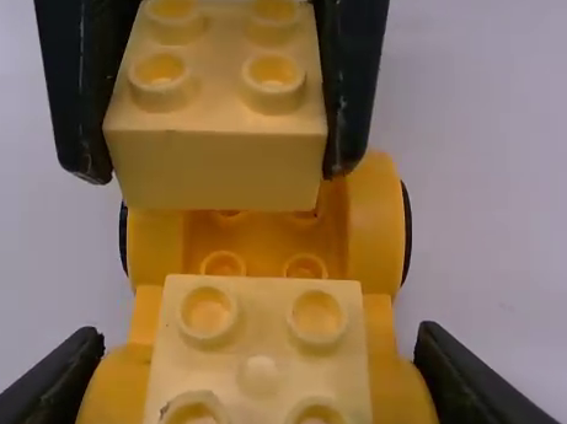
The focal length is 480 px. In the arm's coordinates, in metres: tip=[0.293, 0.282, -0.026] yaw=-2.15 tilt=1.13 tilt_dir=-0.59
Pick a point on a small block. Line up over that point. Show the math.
Small block: pixel (257, 376)
Where the gripper would land: (259, 354)
Offset right in the image ~ -0.001 m
Offset up in the image ~ -0.011 m
Image right, in the arm's axes = (cos(yaw), sin(yaw)) = (cos(-2.15), sin(-2.15)) = (-0.547, -0.837)
Image up, in the arm's axes = (-sin(yaw), cos(yaw)) = (0.837, -0.547)
Move = offset right * image right + offset up * image up = -0.001 * (-0.547, -0.837) + (-0.011) * (0.837, -0.547) = (-0.009, 0.007) m
New position = tip + move = (0.293, 0.282) + (-0.009, 0.007) = (0.284, 0.289) m
Distance to move = sqrt((-0.009)**2 + 0.007**2) = 0.011 m
Lined up before moving (within 0.02 m)? 0.011 < 0.02, so yes
